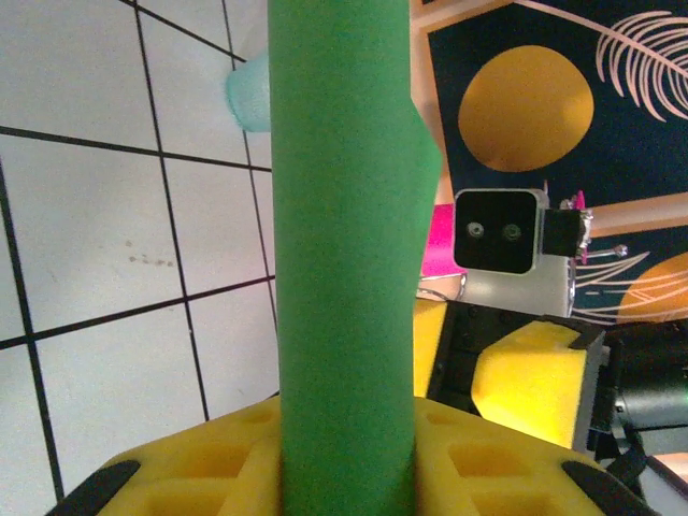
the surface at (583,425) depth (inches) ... 5.7
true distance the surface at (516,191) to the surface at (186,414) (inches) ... 9.6
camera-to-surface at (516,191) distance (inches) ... 8.3
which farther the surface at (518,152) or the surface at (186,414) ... surface at (518,152)
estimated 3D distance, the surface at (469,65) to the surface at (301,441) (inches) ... 27.0
